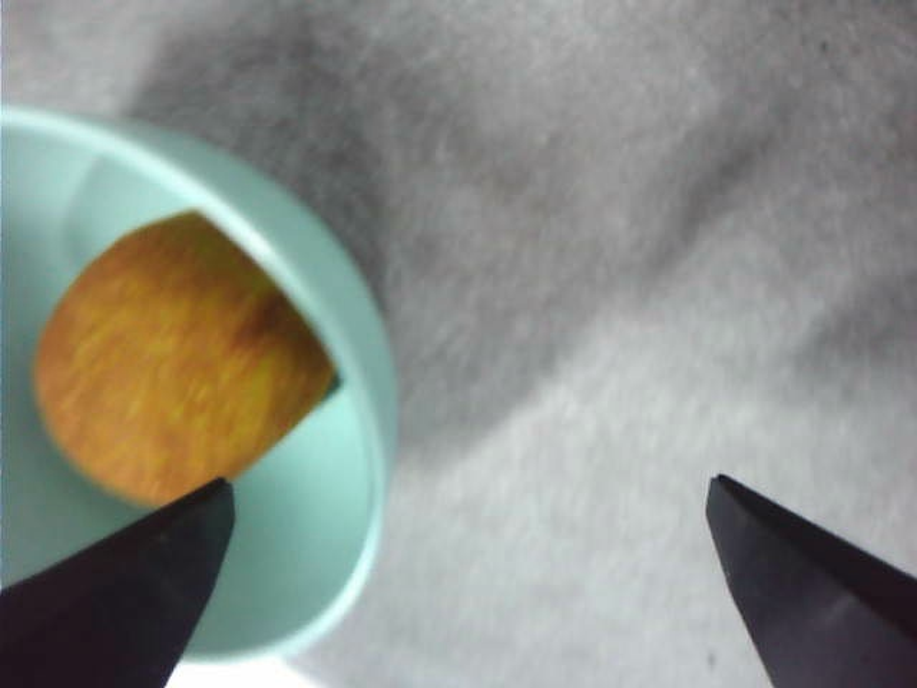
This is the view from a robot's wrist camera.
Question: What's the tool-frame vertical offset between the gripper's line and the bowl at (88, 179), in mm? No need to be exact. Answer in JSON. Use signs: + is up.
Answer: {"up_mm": 53}

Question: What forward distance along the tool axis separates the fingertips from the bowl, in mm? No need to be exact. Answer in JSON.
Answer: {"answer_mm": 49}

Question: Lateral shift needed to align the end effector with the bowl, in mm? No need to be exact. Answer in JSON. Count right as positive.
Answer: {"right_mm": -89}

